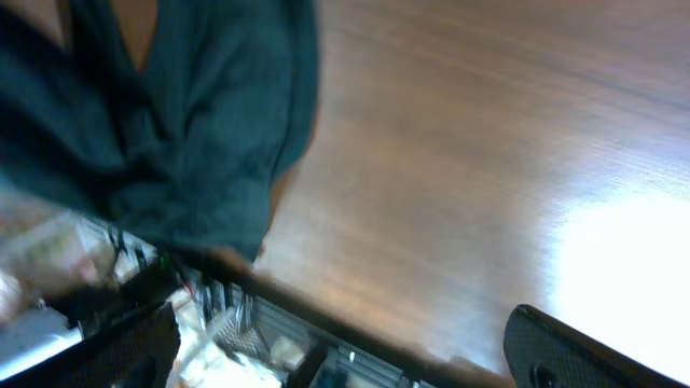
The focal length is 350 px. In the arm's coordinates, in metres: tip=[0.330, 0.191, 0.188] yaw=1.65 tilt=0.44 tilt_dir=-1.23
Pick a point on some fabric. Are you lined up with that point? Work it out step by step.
Fabric: at (156, 149)
Spot straight below the gripper: (459, 111)
Offset right in the image ≈ -0.316 m
Offset up in the image ≈ -0.082 m
Image right, in the arm's axes = (cos(yaw), sin(yaw)) = (cos(1.65), sin(1.65)) = (-0.079, 0.997)
Image up, in the arm's axes = (-sin(yaw), cos(yaw)) = (-0.997, -0.079)
Move = offset right · image right + offset up · image up = -0.316 · (-0.079, 0.997) + (-0.082) · (-0.997, -0.079) = (0.107, -0.309) m
New position = tip + move = (0.330, 0.191) + (0.107, -0.309) = (0.437, -0.118) m
Distance to move = √(0.107² + (-0.309)²) = 0.327 m
Lined up (within 0.02 m)? 0.327 ≥ 0.02, so no
